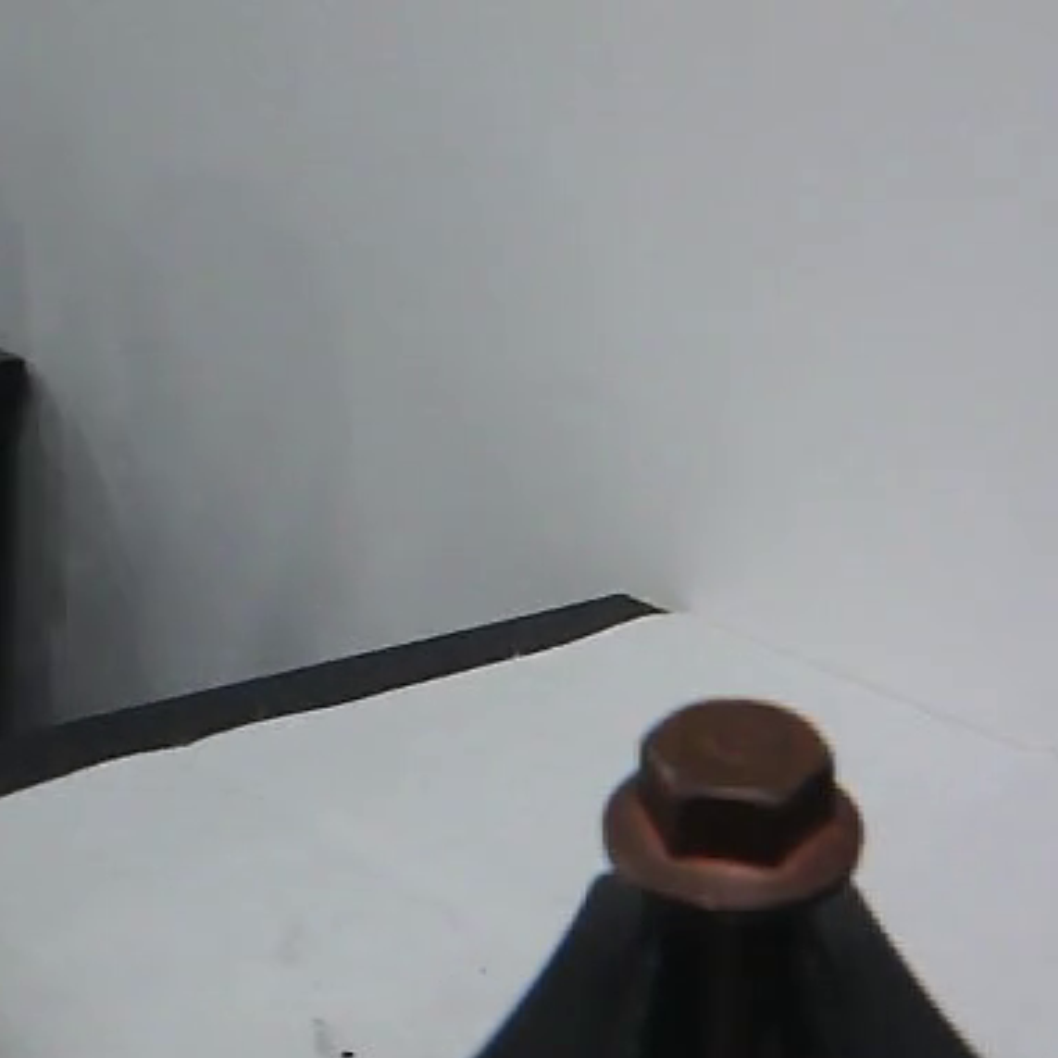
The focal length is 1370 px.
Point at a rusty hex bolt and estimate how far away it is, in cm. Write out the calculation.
Position in the image: (737, 820)
Opposite edges: (609, 805), (853, 805)
Size in pixels = 853 - 609 = 244 px
Actual size ≈ 1.8 cm
Depth = focal length · actual size / size in pixels = 1370 · 1.8 / 244 = 10.1 cm
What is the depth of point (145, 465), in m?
1.277
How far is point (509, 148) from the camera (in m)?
0.903
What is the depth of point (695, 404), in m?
0.862
